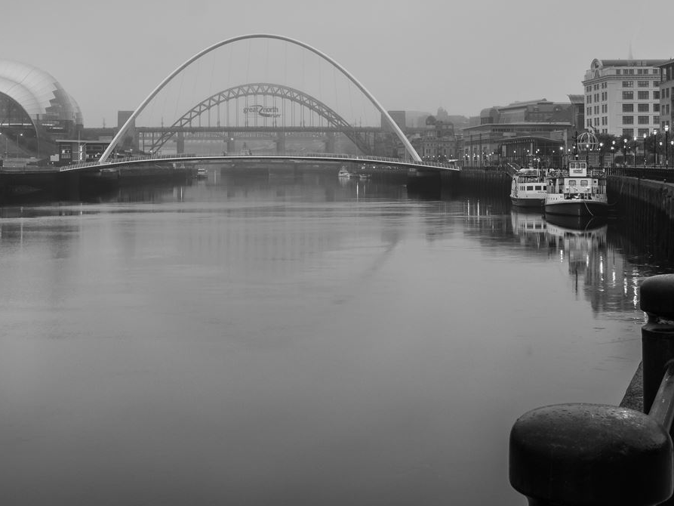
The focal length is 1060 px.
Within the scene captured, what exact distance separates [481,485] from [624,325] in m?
13.8

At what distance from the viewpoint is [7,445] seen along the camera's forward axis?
13700mm

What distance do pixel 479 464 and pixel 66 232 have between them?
4608cm

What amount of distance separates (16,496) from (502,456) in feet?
19.7

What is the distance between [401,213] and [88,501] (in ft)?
228

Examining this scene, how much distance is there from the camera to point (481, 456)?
1381 centimetres

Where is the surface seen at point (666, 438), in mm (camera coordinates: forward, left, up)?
(1899, -547, -308)

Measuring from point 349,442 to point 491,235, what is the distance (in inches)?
1665

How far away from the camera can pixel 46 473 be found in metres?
12.5

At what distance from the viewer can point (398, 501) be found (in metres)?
11.9

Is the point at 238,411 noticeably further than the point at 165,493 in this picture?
Yes

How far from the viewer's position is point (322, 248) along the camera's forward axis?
48232 millimetres

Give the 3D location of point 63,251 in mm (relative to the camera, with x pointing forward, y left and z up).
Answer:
(44326, 11649, 17)

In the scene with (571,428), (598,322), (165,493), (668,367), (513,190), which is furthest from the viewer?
(513,190)

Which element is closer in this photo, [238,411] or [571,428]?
[571,428]

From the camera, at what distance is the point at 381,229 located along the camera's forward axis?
60900 millimetres

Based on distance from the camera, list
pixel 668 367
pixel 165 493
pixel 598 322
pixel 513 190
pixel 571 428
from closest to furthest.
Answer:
pixel 571 428, pixel 668 367, pixel 165 493, pixel 598 322, pixel 513 190

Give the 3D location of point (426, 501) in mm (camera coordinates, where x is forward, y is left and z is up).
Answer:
(11966, -934, -2675)

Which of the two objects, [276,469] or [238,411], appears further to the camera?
[238,411]

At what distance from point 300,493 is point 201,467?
1509 millimetres

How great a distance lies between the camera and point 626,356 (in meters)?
21.2

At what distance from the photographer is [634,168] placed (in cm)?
7304

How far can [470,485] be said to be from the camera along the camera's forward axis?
12.6 metres
